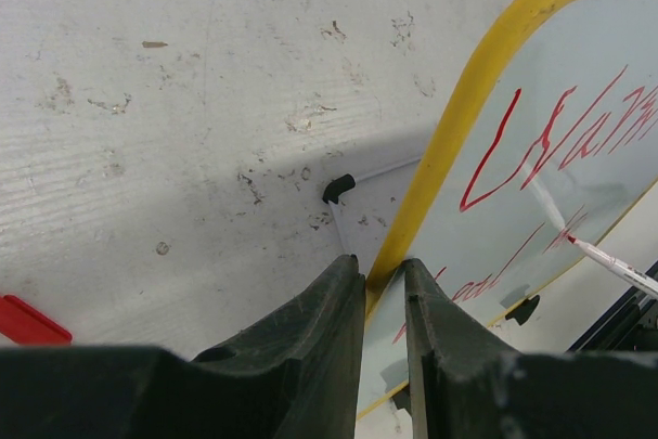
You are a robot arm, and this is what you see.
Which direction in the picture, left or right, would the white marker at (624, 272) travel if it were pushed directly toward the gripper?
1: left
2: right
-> 1
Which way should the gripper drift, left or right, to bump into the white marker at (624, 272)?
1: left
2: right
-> 2
